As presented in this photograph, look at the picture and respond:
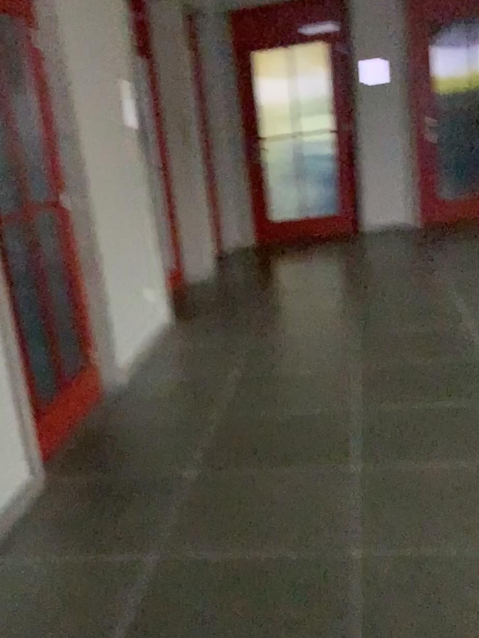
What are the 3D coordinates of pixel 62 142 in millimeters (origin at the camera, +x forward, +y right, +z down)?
(4307, -913, -910)

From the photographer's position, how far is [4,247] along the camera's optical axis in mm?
3567

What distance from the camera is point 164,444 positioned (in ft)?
12.5

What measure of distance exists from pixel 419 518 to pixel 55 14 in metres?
3.11

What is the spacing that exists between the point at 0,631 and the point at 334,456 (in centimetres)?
158

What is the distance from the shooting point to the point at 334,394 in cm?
423

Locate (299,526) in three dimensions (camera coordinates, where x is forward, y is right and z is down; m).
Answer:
(2.92, 0.21, 0.74)

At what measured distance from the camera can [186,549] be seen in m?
2.83

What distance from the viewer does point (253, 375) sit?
4686 millimetres

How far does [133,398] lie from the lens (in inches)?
177

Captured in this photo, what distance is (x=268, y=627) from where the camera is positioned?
2345 millimetres

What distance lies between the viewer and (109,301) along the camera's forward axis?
475 cm

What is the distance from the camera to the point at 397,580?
8.25 ft

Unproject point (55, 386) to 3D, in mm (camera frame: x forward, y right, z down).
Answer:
(4114, -927, 342)
